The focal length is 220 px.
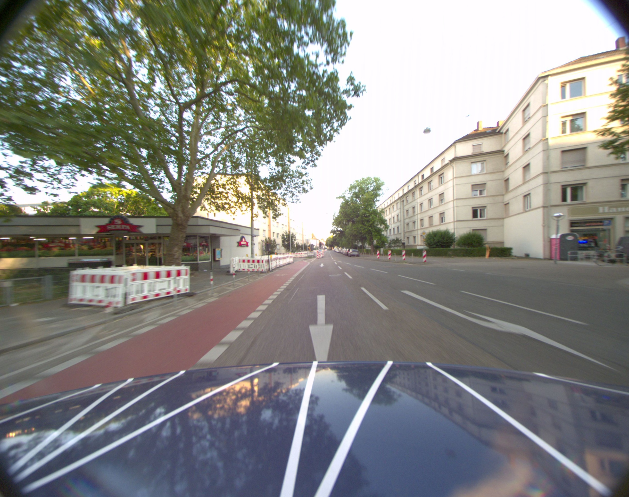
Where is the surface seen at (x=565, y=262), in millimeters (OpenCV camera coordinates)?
(20236, 909, 17897)

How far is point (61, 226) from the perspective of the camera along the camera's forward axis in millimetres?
15539

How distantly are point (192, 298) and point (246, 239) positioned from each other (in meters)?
17.8

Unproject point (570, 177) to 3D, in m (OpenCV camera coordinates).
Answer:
(22.16, -6.37, 19.22)

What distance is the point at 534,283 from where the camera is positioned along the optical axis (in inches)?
353

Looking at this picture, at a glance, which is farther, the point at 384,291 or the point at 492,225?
the point at 492,225

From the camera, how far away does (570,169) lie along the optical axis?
19.4 metres

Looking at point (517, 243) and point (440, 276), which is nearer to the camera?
point (440, 276)

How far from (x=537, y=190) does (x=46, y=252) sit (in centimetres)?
4050

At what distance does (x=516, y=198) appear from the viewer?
2506cm

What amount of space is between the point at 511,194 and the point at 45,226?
43863 mm

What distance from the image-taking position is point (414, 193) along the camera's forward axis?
45.3 m

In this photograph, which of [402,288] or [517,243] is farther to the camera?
[517,243]

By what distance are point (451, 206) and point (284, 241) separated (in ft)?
112

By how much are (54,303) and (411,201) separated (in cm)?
5000

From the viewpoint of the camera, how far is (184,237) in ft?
43.9

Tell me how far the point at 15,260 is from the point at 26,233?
362cm

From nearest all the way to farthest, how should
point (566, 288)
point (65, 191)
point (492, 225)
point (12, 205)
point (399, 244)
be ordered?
point (566, 288)
point (12, 205)
point (65, 191)
point (492, 225)
point (399, 244)

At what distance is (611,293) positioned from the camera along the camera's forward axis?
720cm

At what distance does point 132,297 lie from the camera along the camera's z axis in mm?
8420

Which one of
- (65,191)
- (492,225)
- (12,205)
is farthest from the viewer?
(492,225)

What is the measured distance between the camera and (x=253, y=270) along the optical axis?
1718 centimetres

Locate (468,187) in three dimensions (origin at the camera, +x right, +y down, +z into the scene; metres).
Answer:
(20.57, -8.51, 29.72)
